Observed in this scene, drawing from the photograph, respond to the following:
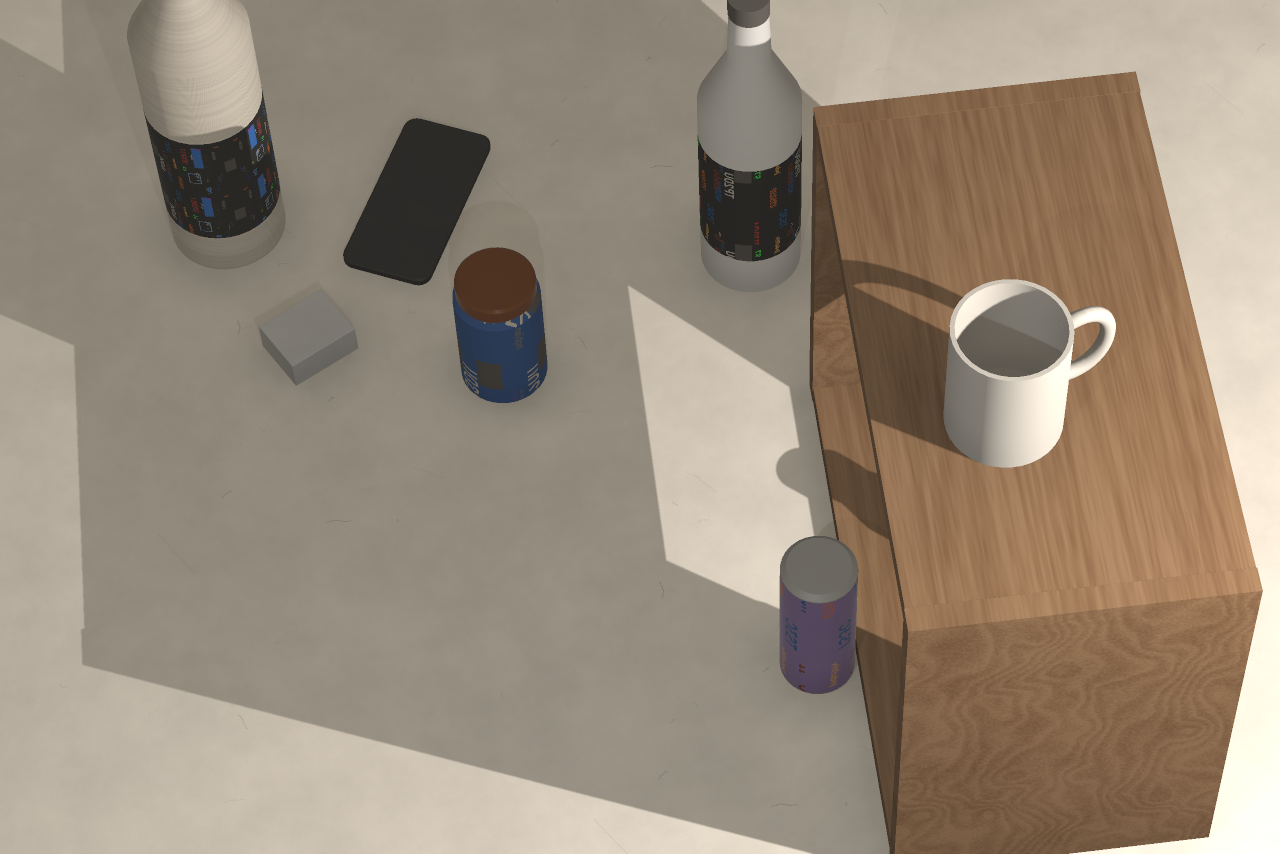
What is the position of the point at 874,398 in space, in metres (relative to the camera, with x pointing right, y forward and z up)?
(0.148, 2.303, 0.018)

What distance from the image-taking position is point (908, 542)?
7.362ft

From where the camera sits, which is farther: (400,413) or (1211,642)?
(400,413)

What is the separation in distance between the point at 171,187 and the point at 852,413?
0.534 meters

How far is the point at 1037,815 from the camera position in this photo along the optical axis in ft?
7.987

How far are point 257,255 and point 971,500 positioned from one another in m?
0.741

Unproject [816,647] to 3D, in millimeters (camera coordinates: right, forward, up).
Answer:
(121, 2503, -151)

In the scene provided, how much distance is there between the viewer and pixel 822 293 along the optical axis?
2.584 meters

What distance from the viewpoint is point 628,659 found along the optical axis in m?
2.582

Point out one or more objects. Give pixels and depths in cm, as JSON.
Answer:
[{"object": "block", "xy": [308, 337], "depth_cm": 271.2}, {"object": "mug", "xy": [1014, 347], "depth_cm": 228.7}]

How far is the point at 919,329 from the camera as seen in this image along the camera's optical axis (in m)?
2.331

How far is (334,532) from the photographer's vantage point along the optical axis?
8.688 ft

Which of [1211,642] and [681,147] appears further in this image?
[681,147]

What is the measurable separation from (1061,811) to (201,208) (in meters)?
0.792

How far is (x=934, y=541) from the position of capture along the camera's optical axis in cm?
224.4

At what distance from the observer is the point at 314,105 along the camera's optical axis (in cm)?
286.6

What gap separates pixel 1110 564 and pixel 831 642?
1.042 feet

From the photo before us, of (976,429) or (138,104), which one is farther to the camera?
(138,104)
